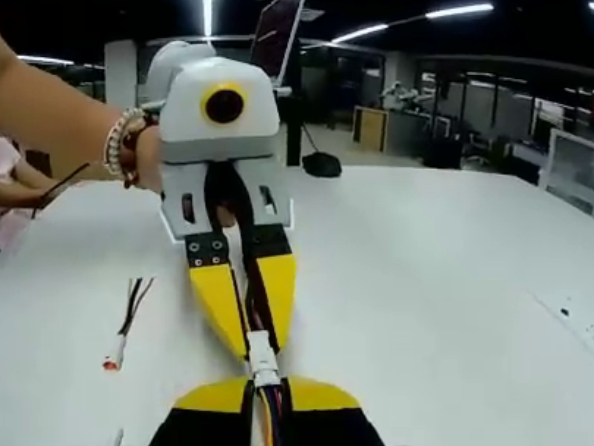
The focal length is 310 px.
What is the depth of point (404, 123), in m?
4.305
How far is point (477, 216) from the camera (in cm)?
39.8
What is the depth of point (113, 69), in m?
5.225
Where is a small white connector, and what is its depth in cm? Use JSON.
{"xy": [264, 364], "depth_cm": 12.9}
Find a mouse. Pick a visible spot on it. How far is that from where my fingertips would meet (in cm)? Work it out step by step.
Where the fingertips would meet: pixel (286, 371), depth ≈ 12.8 cm
Mouse: pixel (319, 165), depth ≈ 54.2 cm
Forward = object depth - fingertip depth = 54.2 - 12.8 = 41.4 cm
Right of the fingertips ≈ 9.4 cm
Down from the fingertips ≈ -19.8 cm
Total distance = sqrt(forward^2 + right^2 + down^2) = sqrt(41.4^2 + 9.4^2 + (-19.8)^2) = 46.8 cm
